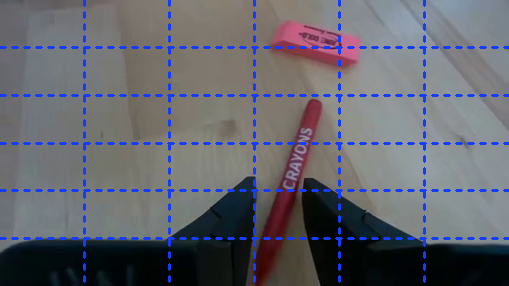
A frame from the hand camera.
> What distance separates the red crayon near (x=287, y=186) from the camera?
10 cm
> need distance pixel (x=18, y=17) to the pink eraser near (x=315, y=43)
16 cm
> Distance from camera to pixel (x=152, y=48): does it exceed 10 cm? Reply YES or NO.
YES
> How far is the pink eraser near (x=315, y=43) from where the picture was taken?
14 cm
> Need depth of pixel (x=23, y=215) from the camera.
10 cm
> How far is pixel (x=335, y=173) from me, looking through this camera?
12 cm
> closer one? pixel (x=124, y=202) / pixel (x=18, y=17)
pixel (x=124, y=202)
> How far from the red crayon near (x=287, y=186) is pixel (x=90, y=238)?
8 cm
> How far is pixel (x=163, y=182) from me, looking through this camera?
11 cm
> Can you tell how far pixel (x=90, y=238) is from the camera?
10 cm
